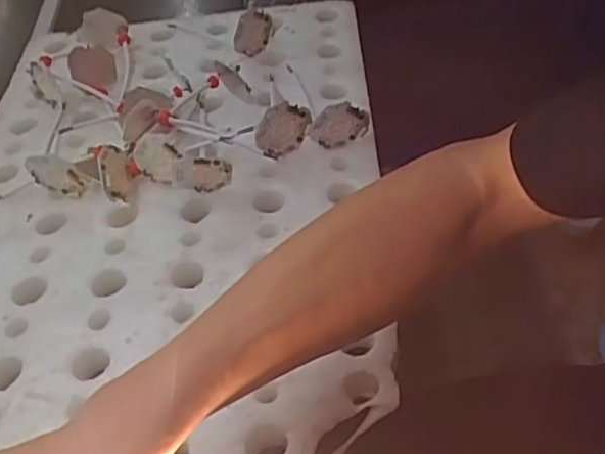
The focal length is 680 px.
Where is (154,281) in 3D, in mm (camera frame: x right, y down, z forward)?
(-108, 40, 499)

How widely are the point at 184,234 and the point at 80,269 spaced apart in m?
0.082

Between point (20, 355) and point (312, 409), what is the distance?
0.677ft

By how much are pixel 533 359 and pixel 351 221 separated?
111.4 cm

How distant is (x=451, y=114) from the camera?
3.701 ft

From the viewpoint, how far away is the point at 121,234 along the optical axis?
533 millimetres

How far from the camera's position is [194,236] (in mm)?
527

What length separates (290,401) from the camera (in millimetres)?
431

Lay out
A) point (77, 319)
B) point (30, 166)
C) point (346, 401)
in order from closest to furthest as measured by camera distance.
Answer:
1. point (346, 401)
2. point (77, 319)
3. point (30, 166)

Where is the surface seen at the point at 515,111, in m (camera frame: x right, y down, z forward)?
(0.382, -0.206, 1.202)

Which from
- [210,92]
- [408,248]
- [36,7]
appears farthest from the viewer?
[36,7]

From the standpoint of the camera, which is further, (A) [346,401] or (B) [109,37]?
(B) [109,37]

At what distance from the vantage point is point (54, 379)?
458 mm

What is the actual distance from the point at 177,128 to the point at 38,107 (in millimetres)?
155

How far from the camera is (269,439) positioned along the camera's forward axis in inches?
16.38

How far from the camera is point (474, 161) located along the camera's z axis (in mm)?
387

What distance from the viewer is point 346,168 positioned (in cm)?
57.4

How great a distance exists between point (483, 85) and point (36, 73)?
739mm

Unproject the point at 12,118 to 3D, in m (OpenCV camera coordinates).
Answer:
(-0.274, -0.103, 0.645)

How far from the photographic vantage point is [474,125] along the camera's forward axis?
3.920 feet

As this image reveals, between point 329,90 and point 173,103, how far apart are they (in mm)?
148

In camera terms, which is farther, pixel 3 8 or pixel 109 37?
pixel 3 8
